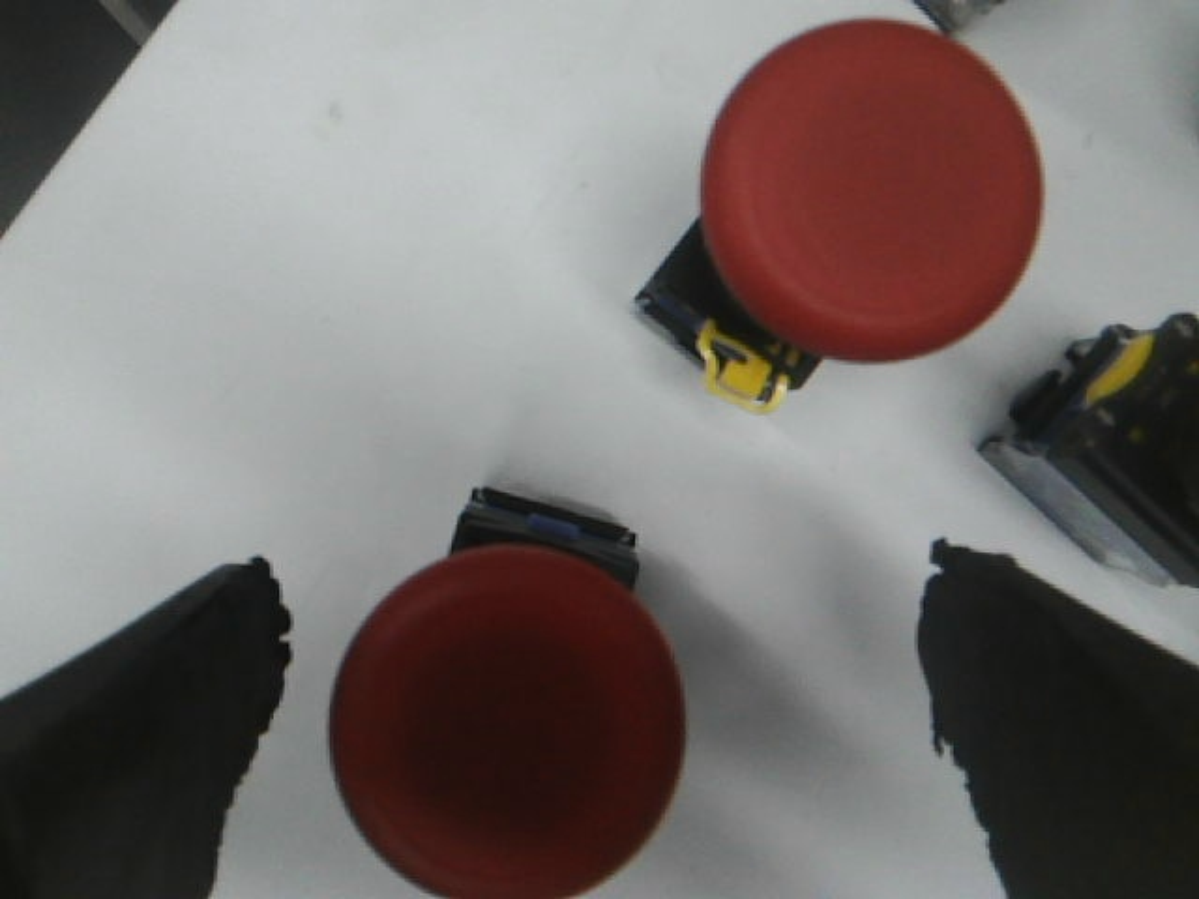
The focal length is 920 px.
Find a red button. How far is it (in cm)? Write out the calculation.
Pixel: (872, 216)
Edges: (702, 183), (1039, 197)
Span in the image = √((1039 - 702)² + (197 - 183)²) = 337 px
True span ≈ 3.7 cm
Depth = focal length · true span / span in the image = 920 · 3.7 / 337 = 10.1 cm
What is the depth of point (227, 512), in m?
0.170
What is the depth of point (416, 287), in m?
0.172
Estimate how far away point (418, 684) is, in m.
0.097
